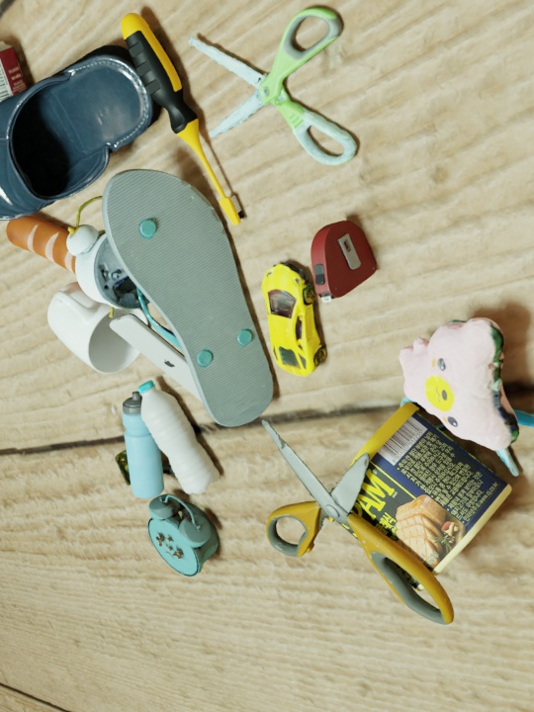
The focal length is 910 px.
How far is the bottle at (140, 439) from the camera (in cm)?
106.9
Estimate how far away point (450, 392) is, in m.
0.639
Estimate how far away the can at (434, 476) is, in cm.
75.3
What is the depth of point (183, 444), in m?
0.997
